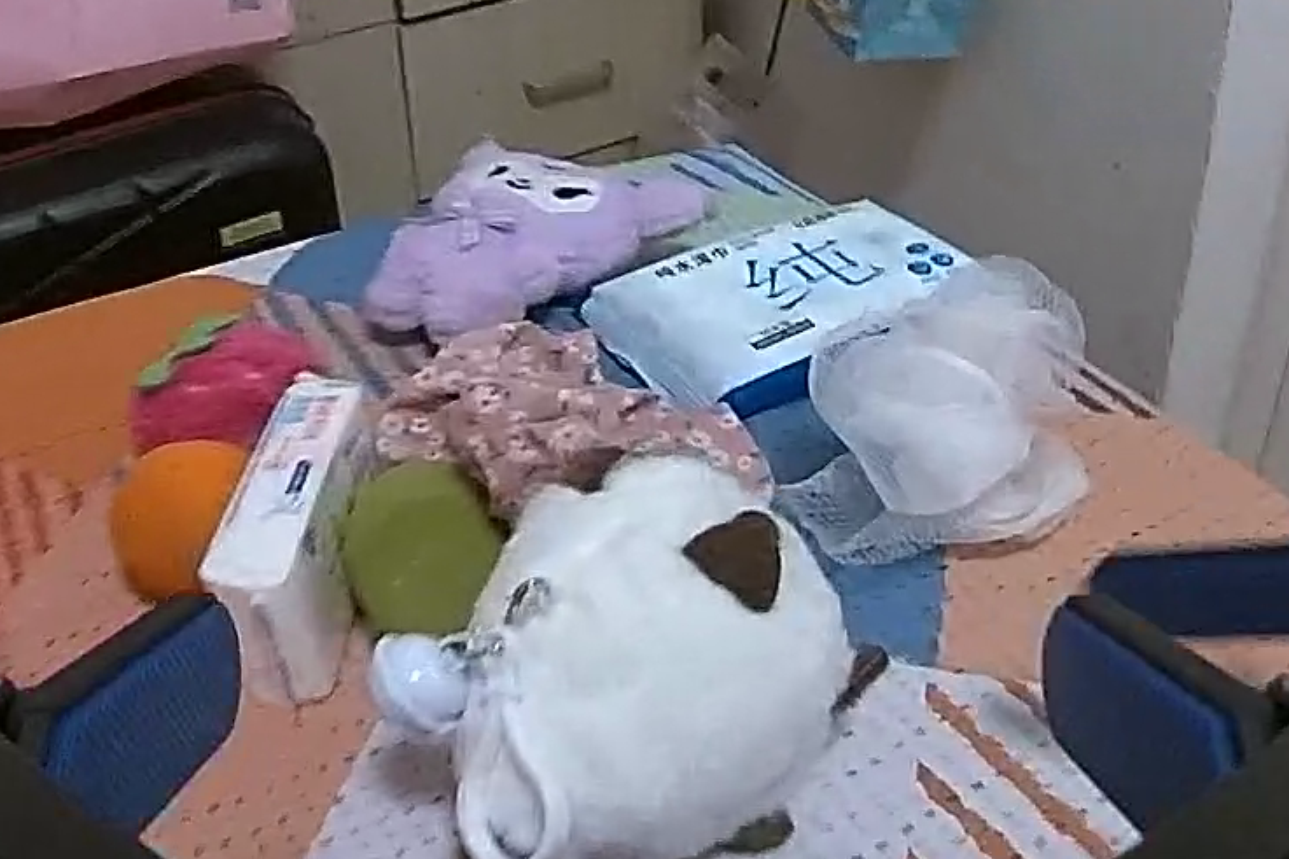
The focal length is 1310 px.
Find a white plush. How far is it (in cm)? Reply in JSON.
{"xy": [637, 709], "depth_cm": 21.9}
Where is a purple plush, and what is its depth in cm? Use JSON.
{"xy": [511, 237], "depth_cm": 42.5}
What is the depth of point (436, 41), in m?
1.20
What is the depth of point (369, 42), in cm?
115.9
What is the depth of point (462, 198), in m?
0.45
